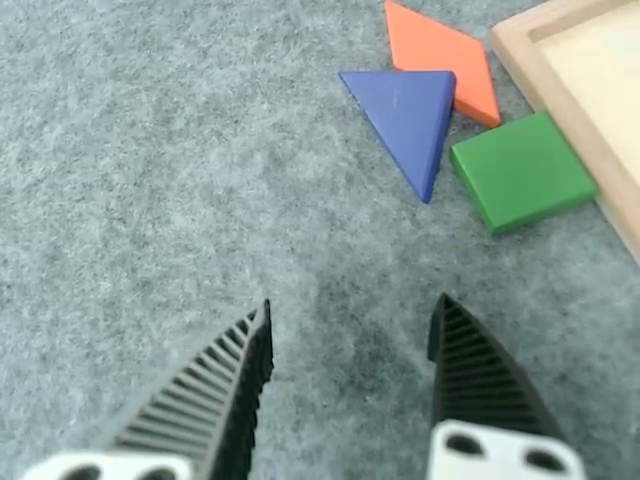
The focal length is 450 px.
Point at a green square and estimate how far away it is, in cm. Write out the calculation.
Location: (522, 173)
Endpoints: (470, 192), (573, 151)
Apparent span = √((573 − 470)² + (192 − 151)²) = 111 px
True span ≈ 3.7 cm
Distance from the camera = focal length × true span / apparent span = 450 × 3.7 / 111 = 15.0 cm
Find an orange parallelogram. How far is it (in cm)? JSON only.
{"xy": [440, 55], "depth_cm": 17.8}
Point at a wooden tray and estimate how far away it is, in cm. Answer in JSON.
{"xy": [530, 60], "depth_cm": 17.1}
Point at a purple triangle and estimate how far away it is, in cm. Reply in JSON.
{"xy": [405, 114], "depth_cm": 17.0}
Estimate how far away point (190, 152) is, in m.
0.20
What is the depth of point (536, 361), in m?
0.14
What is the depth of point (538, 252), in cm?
15.5
